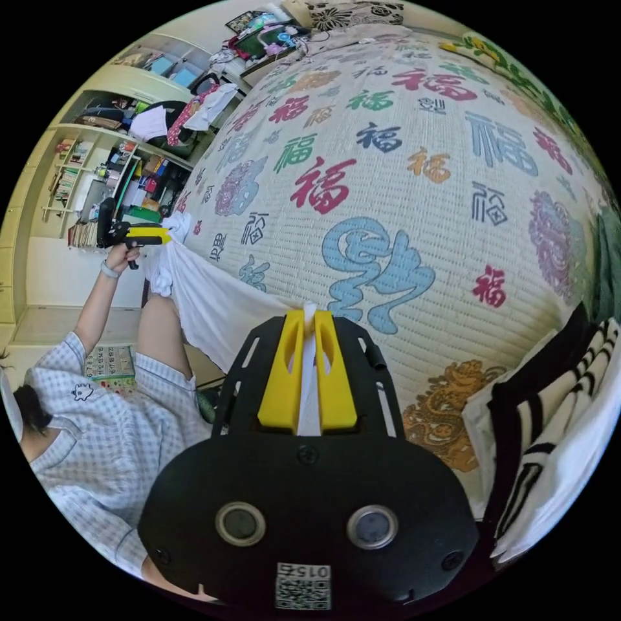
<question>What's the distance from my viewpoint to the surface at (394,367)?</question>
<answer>214 mm</answer>
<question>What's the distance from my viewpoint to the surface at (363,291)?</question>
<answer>235 mm</answer>
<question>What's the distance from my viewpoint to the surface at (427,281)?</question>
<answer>197 mm</answer>
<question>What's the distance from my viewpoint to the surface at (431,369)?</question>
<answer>193 mm</answer>
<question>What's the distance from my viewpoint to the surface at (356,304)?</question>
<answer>240 mm</answer>
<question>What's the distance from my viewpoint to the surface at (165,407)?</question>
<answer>375 mm</answer>
